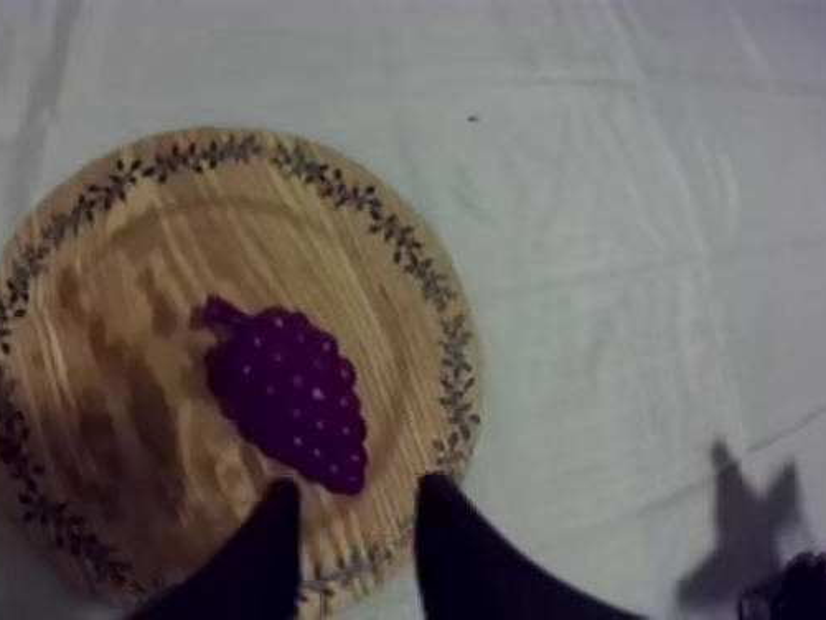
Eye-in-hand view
Q: wondering how long the grapes @ (284, 393) is
1) 13.5 cm
2) 110.2 cm
3) 27.2 cm
4) 54.8 cm
A: 1
Q: Estimate depth: the grapes @ (284, 393).
1) 76.3 cm
2) 37.3 cm
A: 2
Q: dist the grapes @ (284, 393) to the board @ (124, 330)?
1) 11.3 cm
2) 30.8 cm
3) 50.7 cm
4) 18.6 cm
A: 1
Q: Estimate the grapes @ (284, 393)'s real width, not how big it looks in the image.
1) 17.6 cm
2) 8.3 cm
A: 2
Q: Tell me how far into the scene the board @ (124, 330) sits, measured from the camera.
1) 70.4 cm
2) 126.5 cm
3) 227.2 cm
4) 39.2 cm
A: 4
